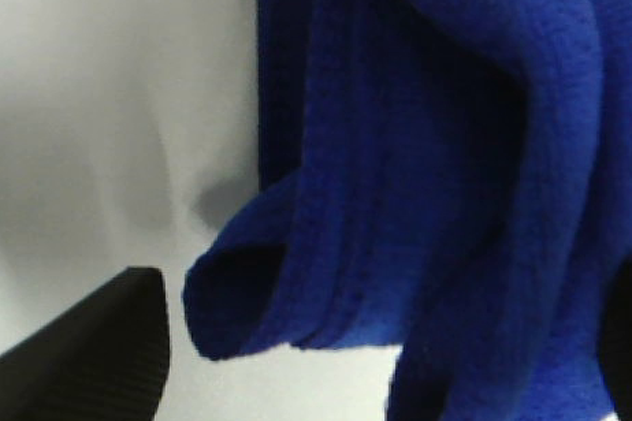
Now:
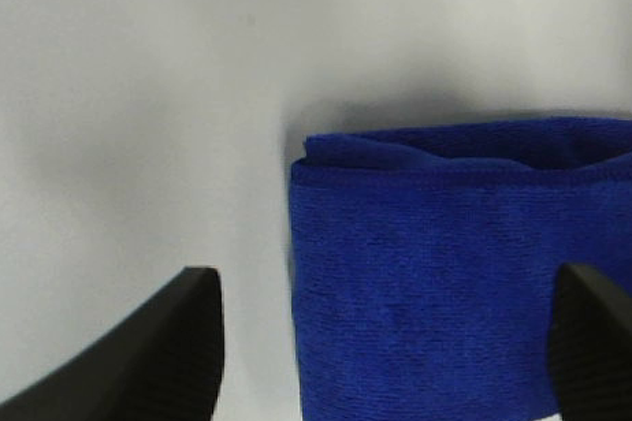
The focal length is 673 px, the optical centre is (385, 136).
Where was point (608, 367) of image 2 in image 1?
on the gripper
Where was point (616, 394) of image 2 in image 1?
on the gripper
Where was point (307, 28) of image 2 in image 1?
out of view
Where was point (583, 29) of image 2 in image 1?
out of view
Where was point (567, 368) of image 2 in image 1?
on the gripper
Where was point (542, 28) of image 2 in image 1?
out of view
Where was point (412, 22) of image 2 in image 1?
out of view
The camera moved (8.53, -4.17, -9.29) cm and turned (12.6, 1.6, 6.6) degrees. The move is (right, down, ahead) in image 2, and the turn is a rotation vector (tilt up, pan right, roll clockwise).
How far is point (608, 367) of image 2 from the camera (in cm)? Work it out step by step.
In image 1: it moves with the camera, so can't triangulate
Depth ~ 9.6 cm
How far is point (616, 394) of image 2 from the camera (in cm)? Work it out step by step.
In image 1: it moves with the camera, so can't triangulate
Depth ~ 9.4 cm
